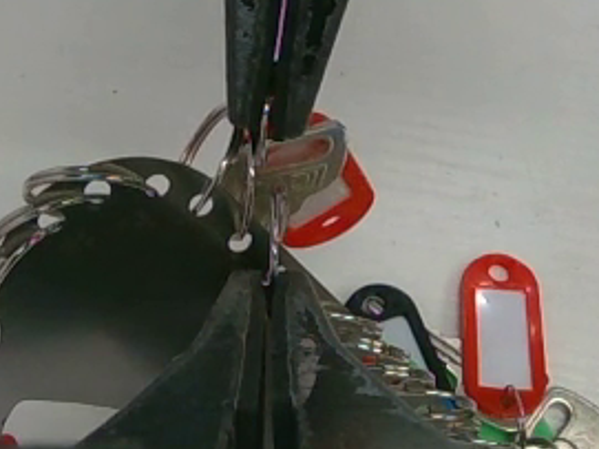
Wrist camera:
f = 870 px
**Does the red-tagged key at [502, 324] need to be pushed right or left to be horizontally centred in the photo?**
left

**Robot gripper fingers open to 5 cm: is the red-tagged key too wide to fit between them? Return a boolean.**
false

